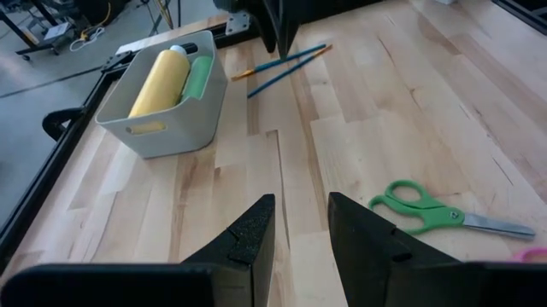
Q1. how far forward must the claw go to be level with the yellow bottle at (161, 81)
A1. 29.6 centimetres

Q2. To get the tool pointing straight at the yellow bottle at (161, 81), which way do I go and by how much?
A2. left 17.0 centimetres / up 2.3 centimetres

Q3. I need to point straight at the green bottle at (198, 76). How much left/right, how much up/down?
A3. left 12.7 centimetres / up 2.7 centimetres

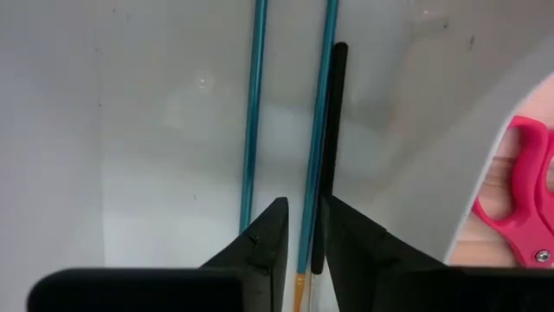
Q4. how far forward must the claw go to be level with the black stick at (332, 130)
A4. 2.1 centimetres

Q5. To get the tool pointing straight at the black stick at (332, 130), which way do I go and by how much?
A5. right 1.3 centimetres / up 2.6 centimetres

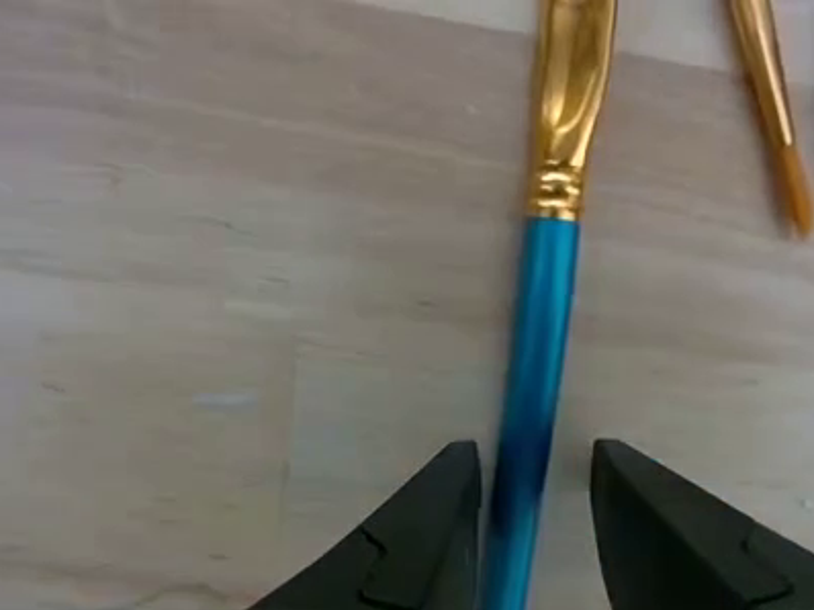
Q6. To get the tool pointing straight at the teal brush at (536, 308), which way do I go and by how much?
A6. left 0.3 centimetres / up 2.9 centimetres

